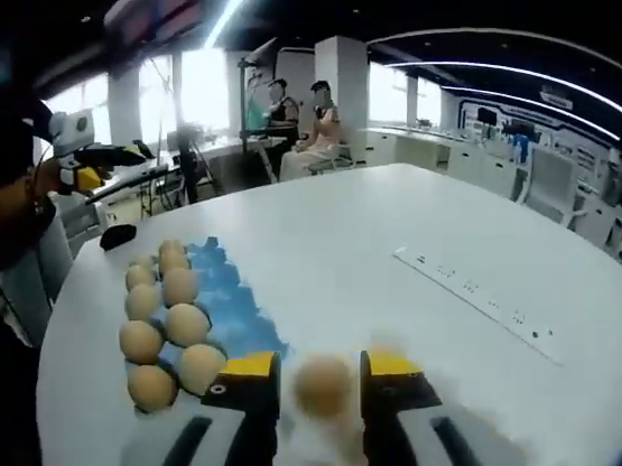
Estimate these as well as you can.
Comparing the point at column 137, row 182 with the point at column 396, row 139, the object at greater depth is the point at column 396, row 139.
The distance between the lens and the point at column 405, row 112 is 18ft.
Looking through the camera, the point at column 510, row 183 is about 5ft away.
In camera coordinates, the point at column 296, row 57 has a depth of 13ft.
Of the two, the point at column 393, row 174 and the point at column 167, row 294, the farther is the point at column 393, row 174.
